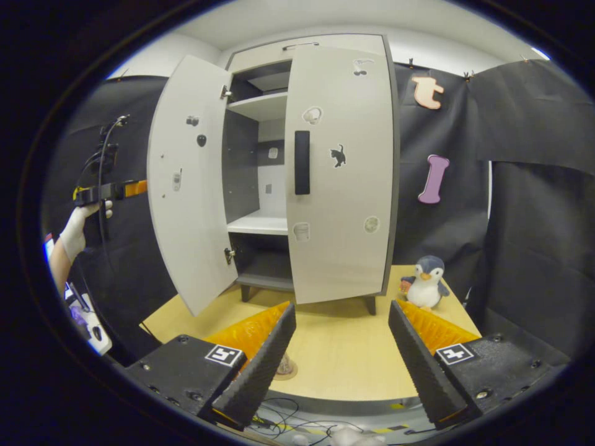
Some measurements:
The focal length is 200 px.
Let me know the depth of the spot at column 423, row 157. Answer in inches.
32.2
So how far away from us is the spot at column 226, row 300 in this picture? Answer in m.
0.766
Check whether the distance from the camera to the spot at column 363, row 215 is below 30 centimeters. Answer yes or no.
No
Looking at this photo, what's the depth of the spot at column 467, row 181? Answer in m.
0.761
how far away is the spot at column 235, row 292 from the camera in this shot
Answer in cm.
82.1
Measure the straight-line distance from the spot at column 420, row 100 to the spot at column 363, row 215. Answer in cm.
91.0
